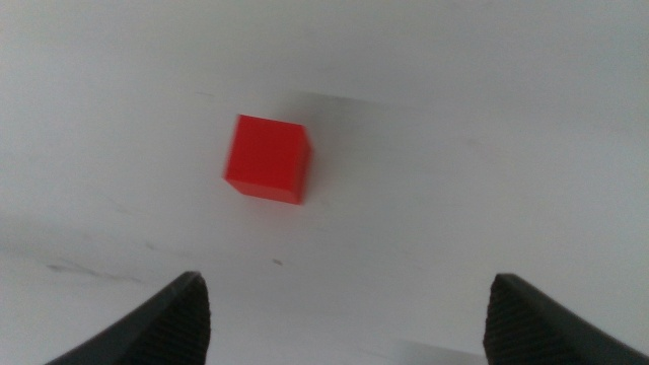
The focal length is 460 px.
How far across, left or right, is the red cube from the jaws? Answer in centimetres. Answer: Left: 4.6 centimetres
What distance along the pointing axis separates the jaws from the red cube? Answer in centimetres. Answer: Approx. 21.0 centimetres
